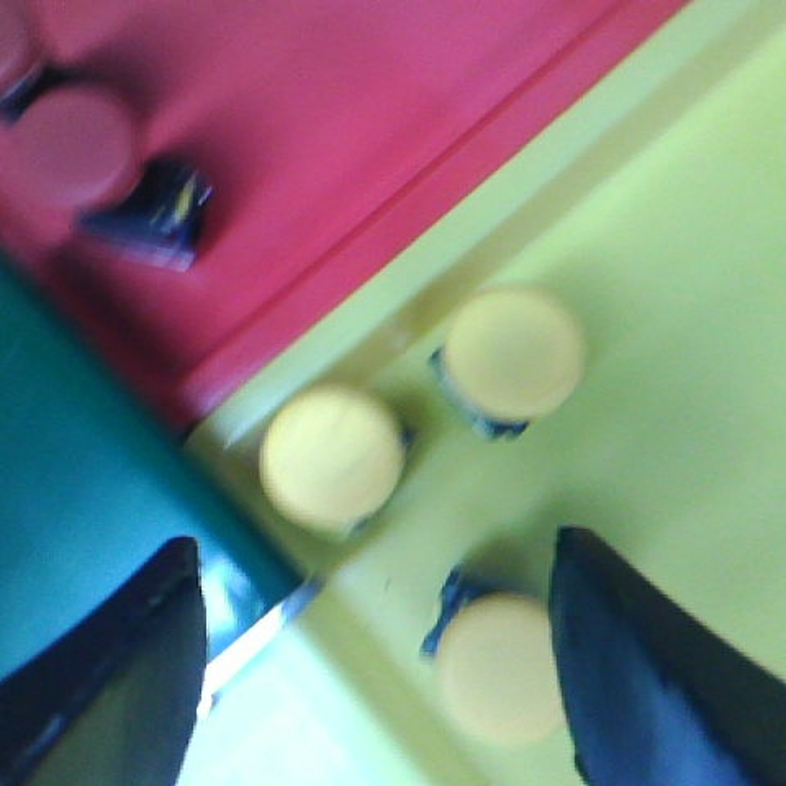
### Given the yellow tray located at (709,208) and the yellow button located at (331,451), return the one closer to the camera. Format: JSON
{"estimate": "yellow button"}

